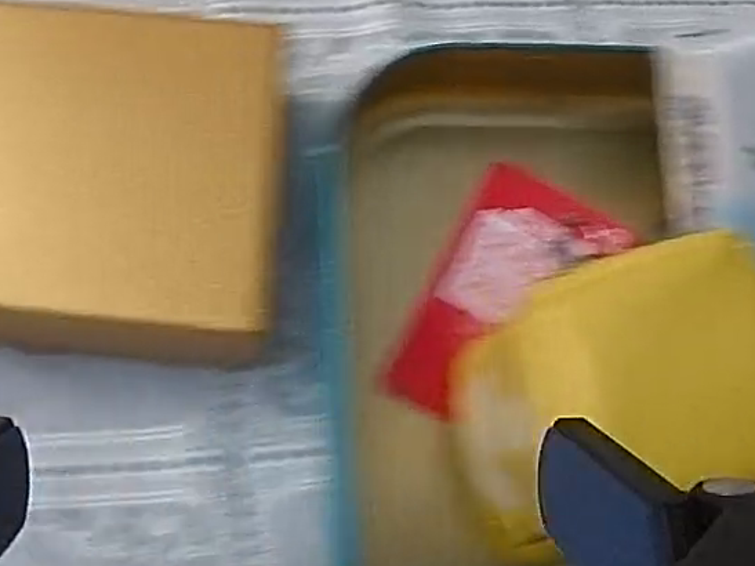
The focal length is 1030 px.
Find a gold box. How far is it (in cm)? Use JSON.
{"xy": [102, 203], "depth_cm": 25.1}
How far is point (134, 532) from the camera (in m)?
0.256
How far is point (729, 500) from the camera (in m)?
0.098
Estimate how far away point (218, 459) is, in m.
0.265
